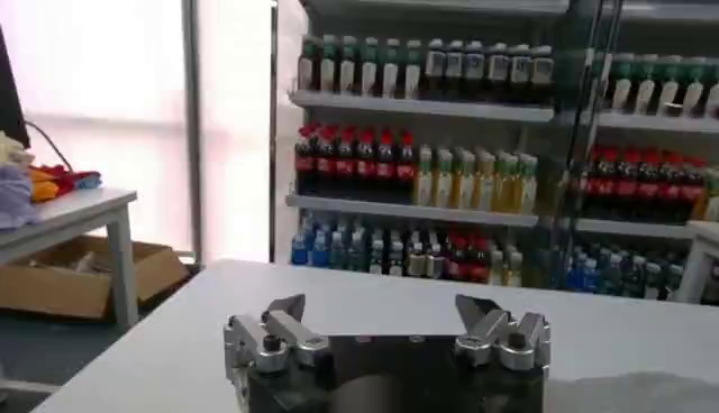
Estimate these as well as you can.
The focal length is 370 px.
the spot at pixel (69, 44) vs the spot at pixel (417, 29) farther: the spot at pixel (69, 44)
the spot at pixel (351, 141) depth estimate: 4.3 feet
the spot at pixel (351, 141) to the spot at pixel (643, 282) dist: 3.8 feet
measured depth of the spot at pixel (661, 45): 4.6 feet
